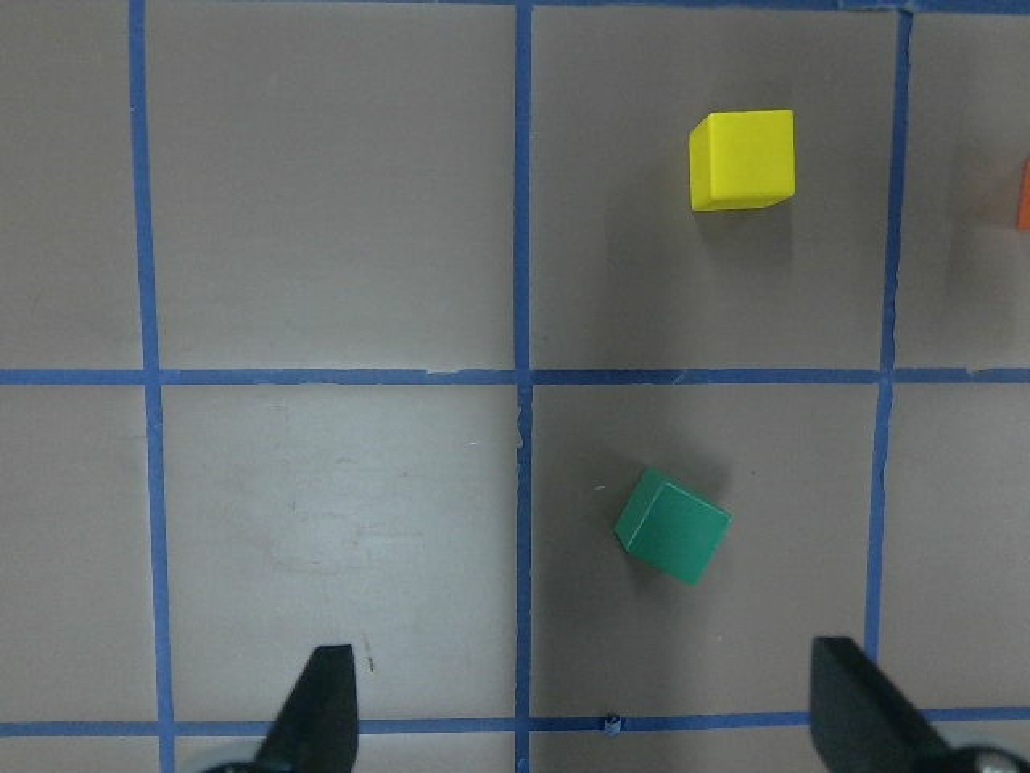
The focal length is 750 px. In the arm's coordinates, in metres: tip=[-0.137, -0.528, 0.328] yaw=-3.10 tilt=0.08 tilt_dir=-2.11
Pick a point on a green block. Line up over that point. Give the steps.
Green block: pixel (667, 527)
Spot straight below the gripper: (521, 452)
Gap right in the image: about 0.085 m
Gap up in the image: about -0.042 m
Image right, in the arm's axes = (cos(yaw), sin(yaw)) = (cos(-3.10), sin(-3.10)) = (-0.999, -0.042)
Image up, in the arm's axes = (-sin(yaw), cos(yaw)) = (0.042, -0.999)
Move = gap right * image right + gap up * image up = 0.085 * (-0.999, -0.042) + (-0.042) * (0.042, -0.999) = (-0.087, 0.038) m
New position = tip + move = (-0.137, -0.528) + (-0.087, 0.038) = (-0.224, -0.490) m
Distance to move = sqrt((-0.087)^2 + 0.038^2) = 0.095 m
Lined up already (within 0.02 m)? 0.095 >= 0.02, so no
